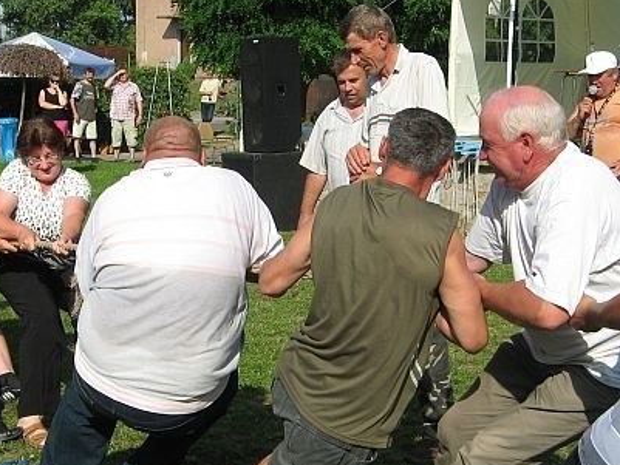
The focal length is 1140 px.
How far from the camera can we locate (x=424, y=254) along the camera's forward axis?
3718mm

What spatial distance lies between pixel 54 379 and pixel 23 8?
64.6 m

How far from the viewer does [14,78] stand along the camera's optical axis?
77.3ft

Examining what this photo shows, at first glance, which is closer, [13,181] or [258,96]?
[13,181]

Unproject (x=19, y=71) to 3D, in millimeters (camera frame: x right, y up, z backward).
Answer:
(-5687, 3146, -22082)

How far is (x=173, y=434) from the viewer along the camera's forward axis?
4.47 m

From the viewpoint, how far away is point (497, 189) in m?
4.27

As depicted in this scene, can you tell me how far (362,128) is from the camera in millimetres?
5935

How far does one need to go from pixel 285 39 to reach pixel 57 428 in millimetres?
9264

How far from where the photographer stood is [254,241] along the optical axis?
4.33 meters

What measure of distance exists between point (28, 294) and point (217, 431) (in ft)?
4.05

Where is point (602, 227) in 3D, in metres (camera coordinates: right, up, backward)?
(0.95, 0.02, -3.78)

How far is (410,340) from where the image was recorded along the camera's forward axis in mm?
3811

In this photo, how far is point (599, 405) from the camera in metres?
4.02

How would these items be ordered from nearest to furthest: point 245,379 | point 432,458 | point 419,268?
point 419,268, point 432,458, point 245,379

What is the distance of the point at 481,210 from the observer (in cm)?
437

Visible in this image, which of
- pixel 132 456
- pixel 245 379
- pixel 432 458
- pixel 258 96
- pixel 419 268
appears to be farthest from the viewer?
pixel 258 96

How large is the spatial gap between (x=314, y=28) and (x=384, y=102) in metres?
13.4

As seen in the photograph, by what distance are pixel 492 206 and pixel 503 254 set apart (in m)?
0.20

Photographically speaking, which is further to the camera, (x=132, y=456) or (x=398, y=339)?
(x=132, y=456)

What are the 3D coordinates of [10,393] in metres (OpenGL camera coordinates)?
(-1.75, -0.94, -6.62)

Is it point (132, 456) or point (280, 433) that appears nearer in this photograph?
point (132, 456)

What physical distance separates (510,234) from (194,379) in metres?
1.27
